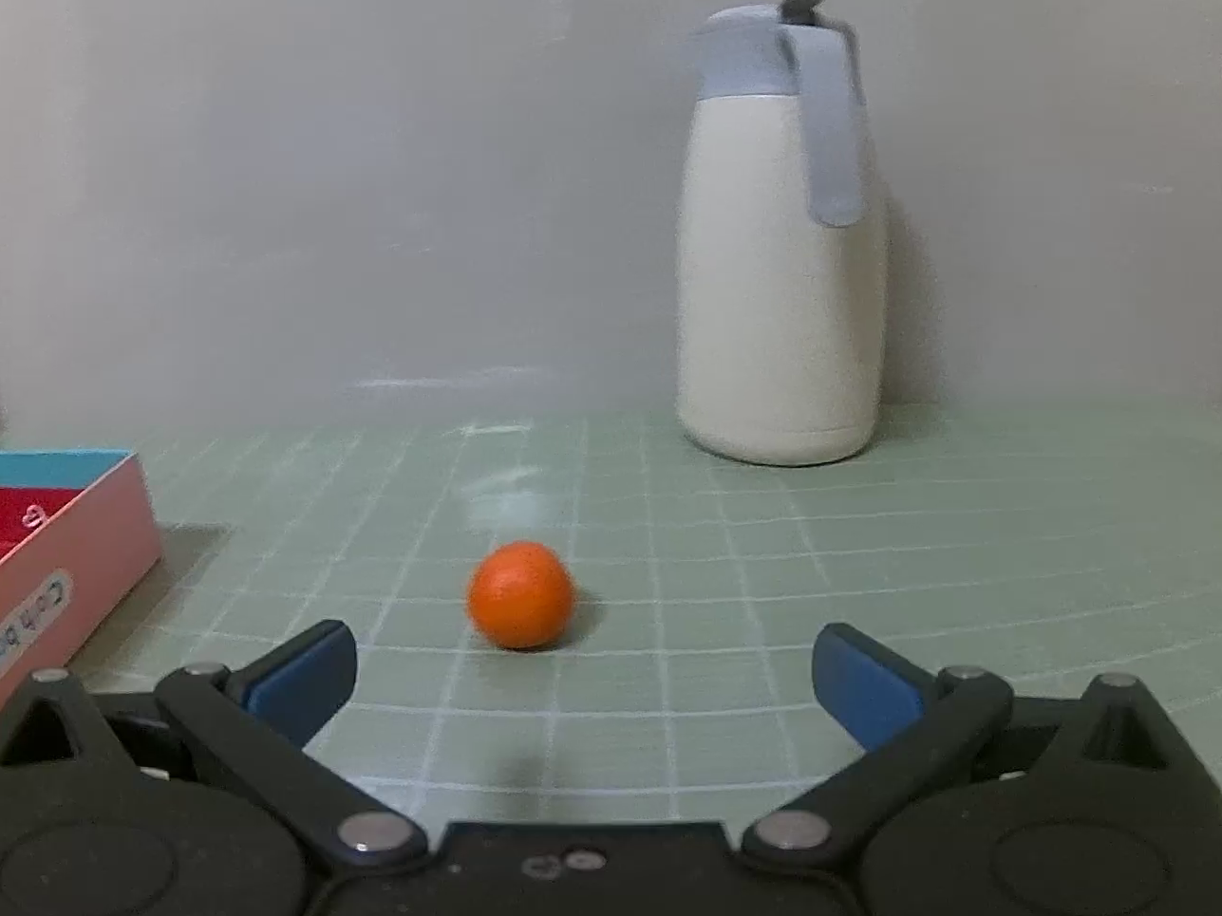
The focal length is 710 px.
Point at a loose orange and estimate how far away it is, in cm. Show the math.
Location: (521, 596)
Opposite edges: (466, 596), (576, 596)
Span in the image = 576 - 466 = 110 px
True span: about 3.9 cm
Distance from the camera = focal length * true span / span in the image = 710 * 3.9 / 110 = 25.2 cm
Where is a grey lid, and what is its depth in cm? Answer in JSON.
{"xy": [746, 58], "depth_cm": 32.4}
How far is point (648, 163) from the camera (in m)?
0.459
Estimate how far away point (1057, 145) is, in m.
0.419
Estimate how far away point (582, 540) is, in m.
0.327
